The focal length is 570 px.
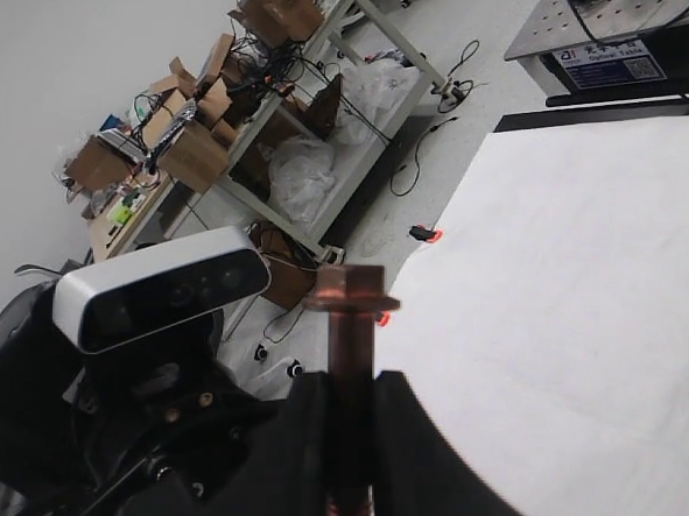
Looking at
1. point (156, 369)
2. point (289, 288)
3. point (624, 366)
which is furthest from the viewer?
point (289, 288)

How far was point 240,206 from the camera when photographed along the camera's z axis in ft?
9.163

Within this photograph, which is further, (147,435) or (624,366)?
(624,366)

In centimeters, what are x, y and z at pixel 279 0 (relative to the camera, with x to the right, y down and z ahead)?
(-26.1, -103.0, 228.7)

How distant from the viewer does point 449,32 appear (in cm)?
304.6

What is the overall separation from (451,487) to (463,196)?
2.249 feet

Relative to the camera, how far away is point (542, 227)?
599 millimetres

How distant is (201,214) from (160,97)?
1.980 feet

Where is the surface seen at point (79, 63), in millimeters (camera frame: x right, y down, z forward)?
(-1685, -1240, 3668)

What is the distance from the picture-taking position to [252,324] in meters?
2.941

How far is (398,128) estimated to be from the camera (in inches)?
101.38

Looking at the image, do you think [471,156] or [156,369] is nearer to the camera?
[156,369]

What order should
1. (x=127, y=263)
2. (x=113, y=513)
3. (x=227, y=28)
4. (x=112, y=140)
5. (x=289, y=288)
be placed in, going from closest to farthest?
(x=113, y=513), (x=127, y=263), (x=289, y=288), (x=112, y=140), (x=227, y=28)

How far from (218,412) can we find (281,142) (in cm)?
275.6

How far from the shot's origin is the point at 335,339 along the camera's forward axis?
0.358 feet

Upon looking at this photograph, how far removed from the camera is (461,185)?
75.8 cm

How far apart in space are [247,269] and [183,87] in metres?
2.605

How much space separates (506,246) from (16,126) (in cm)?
380.7

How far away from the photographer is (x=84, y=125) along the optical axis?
12.328 ft

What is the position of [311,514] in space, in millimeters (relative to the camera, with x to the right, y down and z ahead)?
(-4, 31, 72)

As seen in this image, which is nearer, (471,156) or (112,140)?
(471,156)

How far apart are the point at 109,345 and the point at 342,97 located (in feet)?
8.795

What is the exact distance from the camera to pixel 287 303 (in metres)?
2.723
